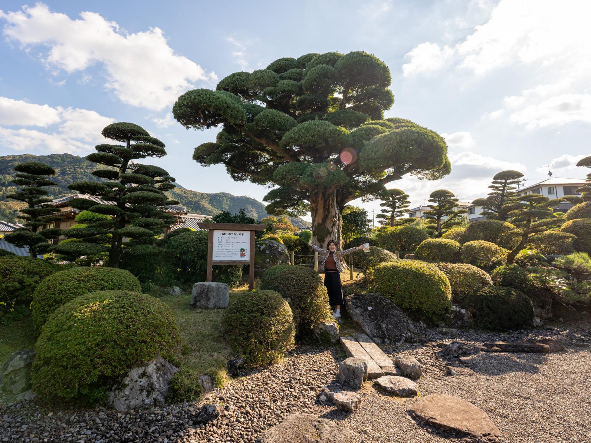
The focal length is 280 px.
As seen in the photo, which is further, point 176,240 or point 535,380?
point 176,240

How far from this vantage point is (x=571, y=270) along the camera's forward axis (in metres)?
7.01

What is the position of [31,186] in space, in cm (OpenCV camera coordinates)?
(-672, -89, 708)

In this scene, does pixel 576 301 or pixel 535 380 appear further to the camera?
pixel 576 301

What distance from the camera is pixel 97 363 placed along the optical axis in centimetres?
267

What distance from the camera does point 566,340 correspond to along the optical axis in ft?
17.8

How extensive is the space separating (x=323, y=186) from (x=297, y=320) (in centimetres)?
480

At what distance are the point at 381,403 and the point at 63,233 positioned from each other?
297 inches

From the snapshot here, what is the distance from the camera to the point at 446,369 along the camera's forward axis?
4305 millimetres

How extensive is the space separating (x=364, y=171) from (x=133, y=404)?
7847 mm

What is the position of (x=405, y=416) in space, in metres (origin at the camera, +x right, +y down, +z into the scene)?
(1.17, 2.08, 3.03)

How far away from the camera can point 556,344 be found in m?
5.03

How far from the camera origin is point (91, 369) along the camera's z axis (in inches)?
104

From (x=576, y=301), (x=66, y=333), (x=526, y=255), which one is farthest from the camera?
(x=526, y=255)

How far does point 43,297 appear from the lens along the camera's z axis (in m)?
3.77

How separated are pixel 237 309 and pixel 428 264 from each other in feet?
15.2

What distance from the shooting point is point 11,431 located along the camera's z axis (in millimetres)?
2366

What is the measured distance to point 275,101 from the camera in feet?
34.2

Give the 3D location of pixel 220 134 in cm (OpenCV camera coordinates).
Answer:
(-263, -307, 990)

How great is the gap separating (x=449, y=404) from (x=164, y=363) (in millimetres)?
3233

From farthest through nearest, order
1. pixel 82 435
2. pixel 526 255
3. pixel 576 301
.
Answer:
pixel 526 255 → pixel 576 301 → pixel 82 435

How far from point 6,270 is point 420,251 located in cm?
1053

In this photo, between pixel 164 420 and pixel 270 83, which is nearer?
pixel 164 420
